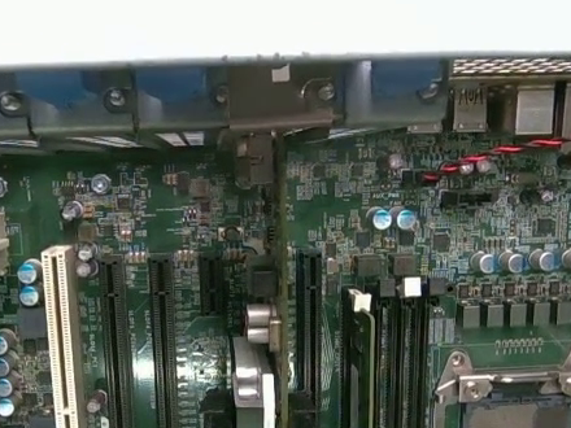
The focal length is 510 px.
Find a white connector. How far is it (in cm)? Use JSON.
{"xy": [57, 258], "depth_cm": 19.8}
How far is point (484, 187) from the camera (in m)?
0.215
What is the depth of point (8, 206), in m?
0.208
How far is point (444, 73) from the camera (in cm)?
10.1
